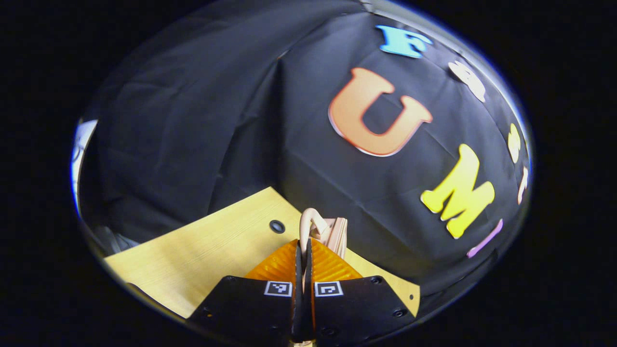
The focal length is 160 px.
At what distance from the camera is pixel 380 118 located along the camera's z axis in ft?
1.332

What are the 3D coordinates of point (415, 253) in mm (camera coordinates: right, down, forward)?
(431, 357, 420)

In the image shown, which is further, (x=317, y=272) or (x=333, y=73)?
(x=333, y=73)

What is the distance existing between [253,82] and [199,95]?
19.9 centimetres

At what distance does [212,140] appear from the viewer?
47.6 centimetres

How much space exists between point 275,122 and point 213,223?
41.3 cm

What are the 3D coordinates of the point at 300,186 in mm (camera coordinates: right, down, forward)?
(-25, 46, 531)

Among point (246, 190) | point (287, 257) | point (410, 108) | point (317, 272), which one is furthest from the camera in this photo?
point (246, 190)

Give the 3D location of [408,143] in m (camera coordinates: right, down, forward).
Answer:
(0.312, -0.111, 0.391)

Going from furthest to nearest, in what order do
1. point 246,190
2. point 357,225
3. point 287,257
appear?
point 246,190, point 357,225, point 287,257

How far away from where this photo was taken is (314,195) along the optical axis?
20.52 inches

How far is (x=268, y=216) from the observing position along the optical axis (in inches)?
17.34

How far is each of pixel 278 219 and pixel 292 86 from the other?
19.76 inches

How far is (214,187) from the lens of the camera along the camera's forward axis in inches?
23.55

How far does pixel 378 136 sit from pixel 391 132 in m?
0.045

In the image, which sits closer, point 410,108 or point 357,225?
point 410,108

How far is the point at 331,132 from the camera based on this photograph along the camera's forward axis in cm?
46.2

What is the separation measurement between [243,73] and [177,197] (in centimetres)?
63.6

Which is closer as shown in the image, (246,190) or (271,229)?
(271,229)

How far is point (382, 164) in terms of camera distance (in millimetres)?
429

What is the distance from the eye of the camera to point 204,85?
324mm

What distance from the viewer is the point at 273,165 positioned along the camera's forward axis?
0.553 meters

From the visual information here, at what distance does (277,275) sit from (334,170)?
0.428 meters
